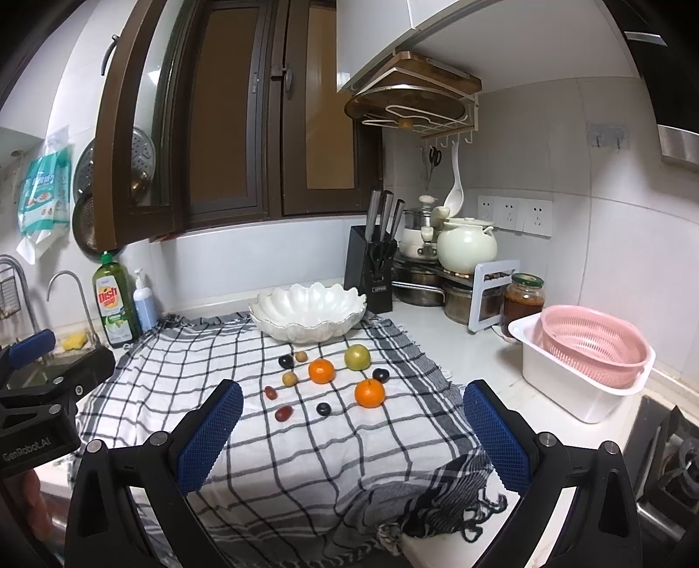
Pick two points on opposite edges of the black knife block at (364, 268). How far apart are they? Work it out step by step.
Physical size ≈ 13.0 cm
Endpoints: (345, 267), (391, 271)
Size in pixels = sqrt((391 - 345)^2 + (271 - 267)^2) = 46 px
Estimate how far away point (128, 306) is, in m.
0.526
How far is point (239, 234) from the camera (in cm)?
69.4
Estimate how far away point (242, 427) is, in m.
0.335
